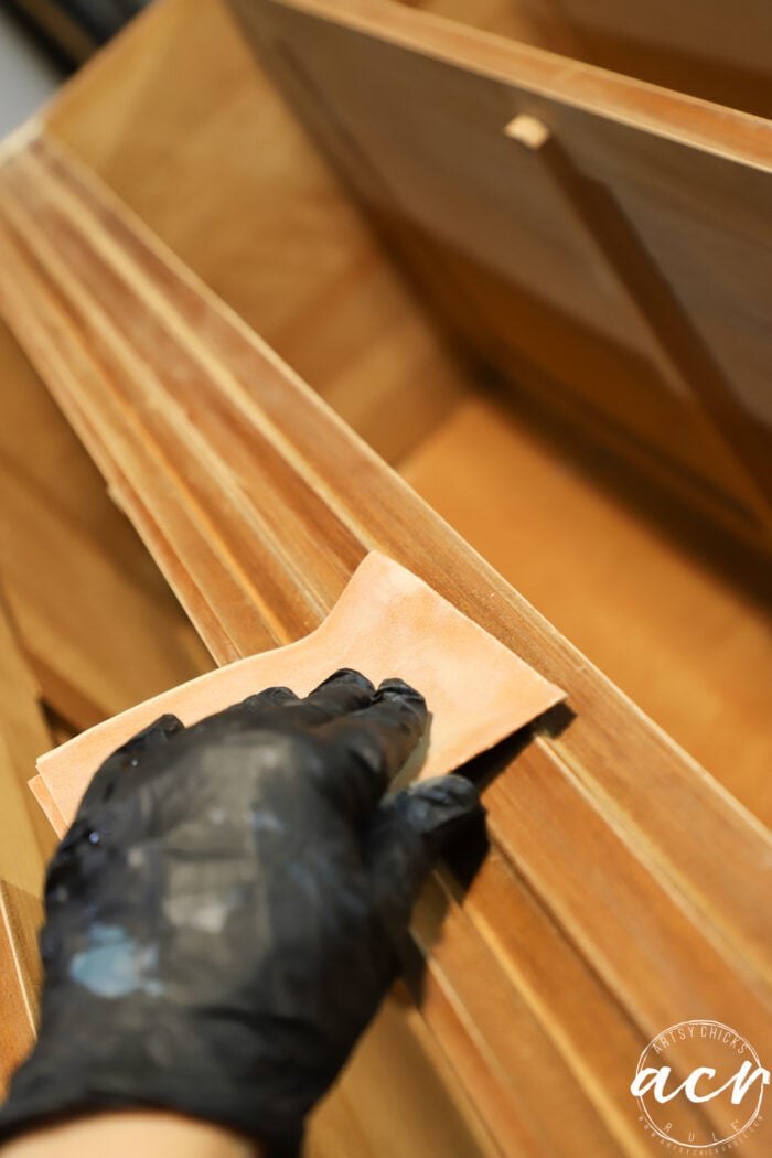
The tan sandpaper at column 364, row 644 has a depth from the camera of 14 inches.
